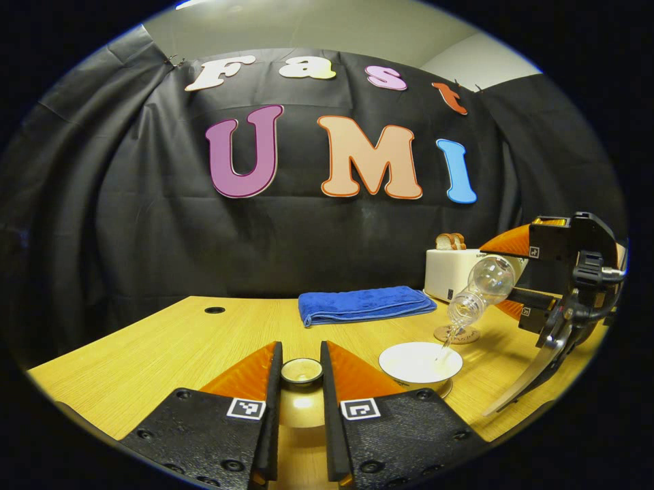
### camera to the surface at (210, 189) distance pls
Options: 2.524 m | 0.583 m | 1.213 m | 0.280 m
0.583 m

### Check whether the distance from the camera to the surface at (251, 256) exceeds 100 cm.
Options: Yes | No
No

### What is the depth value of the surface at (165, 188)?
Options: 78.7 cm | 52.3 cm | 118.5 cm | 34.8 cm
52.3 cm

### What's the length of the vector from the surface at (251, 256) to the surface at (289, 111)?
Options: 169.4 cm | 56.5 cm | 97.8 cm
56.5 cm

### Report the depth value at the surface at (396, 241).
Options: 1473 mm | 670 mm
670 mm

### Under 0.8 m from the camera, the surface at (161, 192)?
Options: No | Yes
Yes

